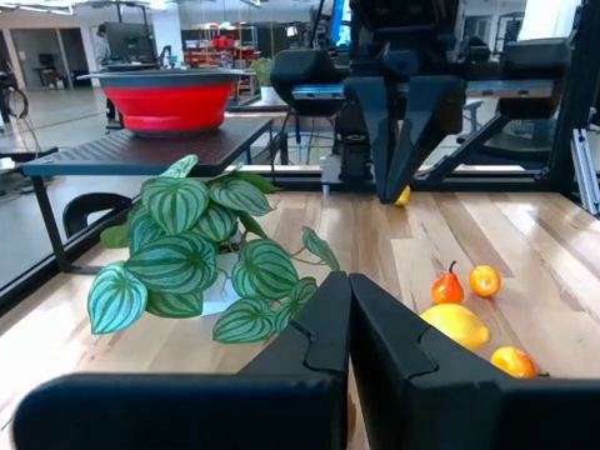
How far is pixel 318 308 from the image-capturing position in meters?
0.08

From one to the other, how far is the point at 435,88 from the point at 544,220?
50.7cm

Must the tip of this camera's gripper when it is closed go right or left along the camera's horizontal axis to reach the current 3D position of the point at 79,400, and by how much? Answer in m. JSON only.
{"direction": "left", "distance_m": 0.033}

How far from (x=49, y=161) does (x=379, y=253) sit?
419 mm

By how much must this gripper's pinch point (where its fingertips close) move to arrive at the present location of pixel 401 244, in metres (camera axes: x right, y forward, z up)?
(0.132, 0.462, -0.008)

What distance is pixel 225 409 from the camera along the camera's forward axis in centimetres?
3.5

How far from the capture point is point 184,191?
38.4 cm

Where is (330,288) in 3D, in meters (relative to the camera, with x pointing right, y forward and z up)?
(0.007, 0.095, -0.015)

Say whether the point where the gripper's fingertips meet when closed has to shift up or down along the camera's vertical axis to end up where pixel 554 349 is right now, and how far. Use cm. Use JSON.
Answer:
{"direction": "down", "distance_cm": 8.9}

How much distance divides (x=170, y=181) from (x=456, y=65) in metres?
0.27

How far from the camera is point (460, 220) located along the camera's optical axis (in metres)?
0.65

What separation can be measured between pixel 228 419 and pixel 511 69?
0.26 metres

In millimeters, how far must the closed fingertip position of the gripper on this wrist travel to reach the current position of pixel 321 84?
215

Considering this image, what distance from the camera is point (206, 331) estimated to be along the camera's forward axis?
40.3cm

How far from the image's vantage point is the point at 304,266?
49.2 cm

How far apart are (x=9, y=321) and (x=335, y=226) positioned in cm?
43.0

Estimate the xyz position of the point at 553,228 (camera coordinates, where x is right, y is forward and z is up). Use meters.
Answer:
(0.387, 0.602, -0.005)

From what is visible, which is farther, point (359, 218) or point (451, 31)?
point (359, 218)

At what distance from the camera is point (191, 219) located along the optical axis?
1.229 feet

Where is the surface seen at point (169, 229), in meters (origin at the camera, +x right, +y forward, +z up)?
(-0.118, 0.369, -0.004)

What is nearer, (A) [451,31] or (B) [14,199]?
(A) [451,31]

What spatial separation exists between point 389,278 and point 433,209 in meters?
0.26

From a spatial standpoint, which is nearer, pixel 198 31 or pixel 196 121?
pixel 196 121

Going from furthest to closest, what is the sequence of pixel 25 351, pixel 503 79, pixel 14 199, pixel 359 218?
pixel 14 199, pixel 359 218, pixel 25 351, pixel 503 79

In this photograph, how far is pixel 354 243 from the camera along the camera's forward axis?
22.91 inches

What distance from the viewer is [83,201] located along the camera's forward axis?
2.196 ft

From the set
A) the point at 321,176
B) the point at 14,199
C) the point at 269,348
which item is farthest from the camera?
the point at 14,199
